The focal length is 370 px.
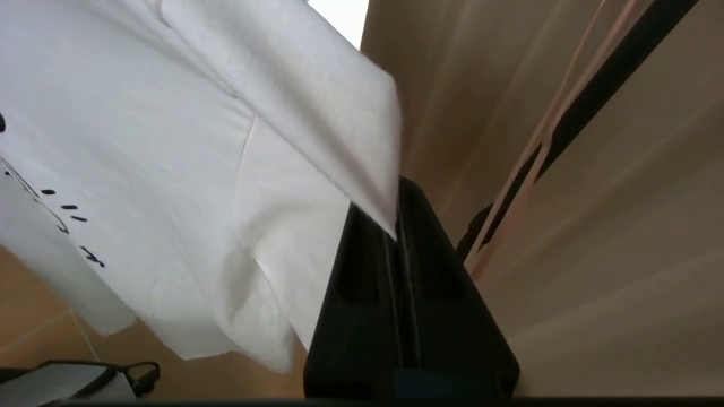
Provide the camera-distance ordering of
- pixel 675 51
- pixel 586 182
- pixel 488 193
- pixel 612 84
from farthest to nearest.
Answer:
pixel 488 193, pixel 586 182, pixel 675 51, pixel 612 84

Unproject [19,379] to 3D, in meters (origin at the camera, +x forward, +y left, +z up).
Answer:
(0.747, 0.701, -0.362)

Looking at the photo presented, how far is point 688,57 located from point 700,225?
202 mm

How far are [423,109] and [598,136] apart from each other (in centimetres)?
29.5

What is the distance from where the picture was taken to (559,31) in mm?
458

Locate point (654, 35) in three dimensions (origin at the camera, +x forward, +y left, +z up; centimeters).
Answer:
(23.7, -19.3, 11.0)

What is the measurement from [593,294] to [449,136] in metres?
0.370

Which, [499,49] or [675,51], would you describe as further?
[499,49]

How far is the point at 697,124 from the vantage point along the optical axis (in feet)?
1.282

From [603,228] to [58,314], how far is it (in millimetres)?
1319

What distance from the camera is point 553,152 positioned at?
1.087ft

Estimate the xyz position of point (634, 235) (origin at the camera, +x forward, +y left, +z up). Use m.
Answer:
(0.506, -0.383, -0.045)

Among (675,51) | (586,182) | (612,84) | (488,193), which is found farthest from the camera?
(488,193)

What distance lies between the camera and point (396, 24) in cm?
64.0

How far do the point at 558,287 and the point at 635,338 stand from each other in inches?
5.28

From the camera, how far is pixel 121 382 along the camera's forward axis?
74.7 cm

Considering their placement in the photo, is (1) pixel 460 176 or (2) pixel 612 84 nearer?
(2) pixel 612 84

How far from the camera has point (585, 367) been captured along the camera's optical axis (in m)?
0.731

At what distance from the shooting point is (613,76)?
0.263 m

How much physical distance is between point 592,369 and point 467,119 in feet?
1.809

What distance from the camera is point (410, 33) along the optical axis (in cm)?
64.2

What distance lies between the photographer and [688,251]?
461mm
